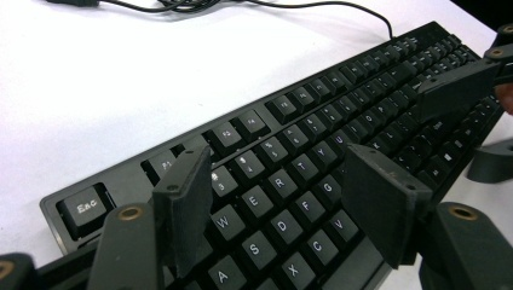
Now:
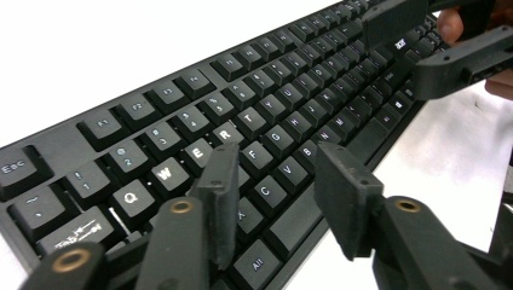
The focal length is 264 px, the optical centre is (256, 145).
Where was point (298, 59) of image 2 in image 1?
[349, 104]
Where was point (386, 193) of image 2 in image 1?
hidden
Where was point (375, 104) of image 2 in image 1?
[424, 155]
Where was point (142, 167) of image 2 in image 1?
hidden
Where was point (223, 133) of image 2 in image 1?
[277, 181]
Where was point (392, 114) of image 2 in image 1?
[441, 167]
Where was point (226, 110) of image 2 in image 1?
[281, 156]
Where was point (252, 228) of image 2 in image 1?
[304, 287]
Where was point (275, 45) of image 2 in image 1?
[327, 87]
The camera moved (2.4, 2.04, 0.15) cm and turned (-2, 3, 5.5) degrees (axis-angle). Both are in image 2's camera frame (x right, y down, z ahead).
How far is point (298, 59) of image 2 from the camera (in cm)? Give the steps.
Same point in image 1: (349, 104)
Lens distortion: small
With the camera's turn undone = (349, 104) rotated by (2, -3, -5.5) degrees = (330, 87)
Disparity in x = 330 - 298 = 32 px
Pixels from centre = 330 - 256 = 74 px
Depth = (focal length * move right - pixels from centre * move ahead) / disparity = (264 * 2.4 - 74 * 0.15) / 32 = (633.6 - 11.1) / 32 = 622.5 / 32 = 19.5 cm
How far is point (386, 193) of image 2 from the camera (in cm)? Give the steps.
Same point in image 1: hidden, so can't triangulate
Estimated depth ~ 18.0 cm
